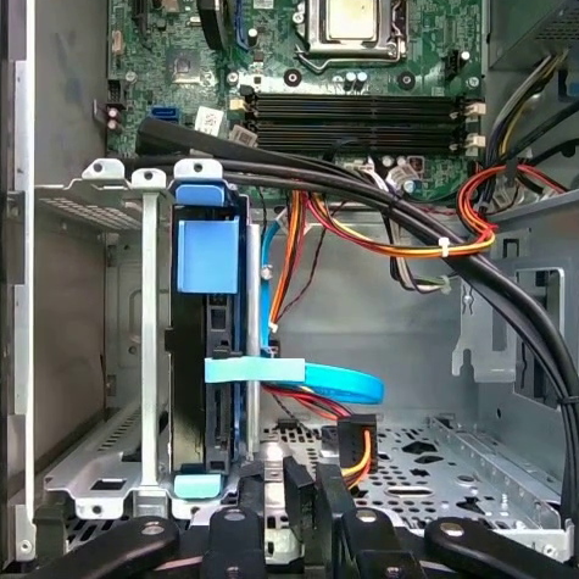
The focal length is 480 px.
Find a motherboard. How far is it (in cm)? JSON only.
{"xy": [345, 78], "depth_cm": 31.0}
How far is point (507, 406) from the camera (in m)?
0.283
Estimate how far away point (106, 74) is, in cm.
31.1
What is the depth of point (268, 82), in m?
0.312
